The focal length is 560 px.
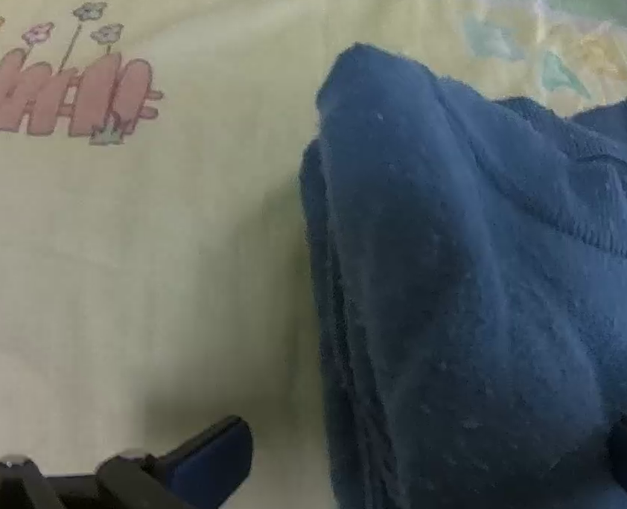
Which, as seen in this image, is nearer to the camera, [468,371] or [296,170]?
[468,371]

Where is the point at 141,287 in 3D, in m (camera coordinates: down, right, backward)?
(0.011, -0.063, -0.198)

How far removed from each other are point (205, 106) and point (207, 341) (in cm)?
10.7

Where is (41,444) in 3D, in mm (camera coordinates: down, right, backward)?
(61, -96, -166)

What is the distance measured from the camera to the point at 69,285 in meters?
0.194

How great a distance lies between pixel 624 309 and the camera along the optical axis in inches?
6.27

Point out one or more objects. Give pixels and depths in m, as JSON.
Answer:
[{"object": "sweater", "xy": [567, 277], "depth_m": 0.159}]

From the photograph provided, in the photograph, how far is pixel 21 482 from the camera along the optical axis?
0.275 feet

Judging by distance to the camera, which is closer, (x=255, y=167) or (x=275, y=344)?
(x=275, y=344)

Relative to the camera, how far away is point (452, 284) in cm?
13.7

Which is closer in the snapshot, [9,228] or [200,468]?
[200,468]

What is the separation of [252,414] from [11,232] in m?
0.120

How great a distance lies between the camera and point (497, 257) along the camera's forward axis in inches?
6.00

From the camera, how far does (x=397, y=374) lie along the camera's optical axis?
13.3cm

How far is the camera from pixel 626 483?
11.1cm

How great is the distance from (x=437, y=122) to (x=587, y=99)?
7.06 inches

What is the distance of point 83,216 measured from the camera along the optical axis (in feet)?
0.681

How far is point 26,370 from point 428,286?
14.2cm
